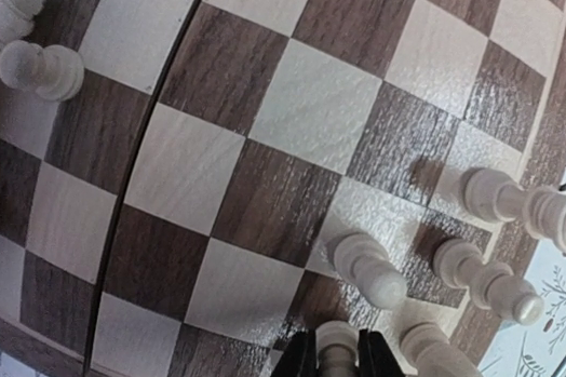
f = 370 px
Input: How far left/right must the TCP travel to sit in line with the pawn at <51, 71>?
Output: 7.6 centimetres left.
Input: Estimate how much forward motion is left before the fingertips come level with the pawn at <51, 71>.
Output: 1.5 centimetres.
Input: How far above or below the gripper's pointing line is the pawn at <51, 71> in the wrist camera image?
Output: 7.5 centimetres up.
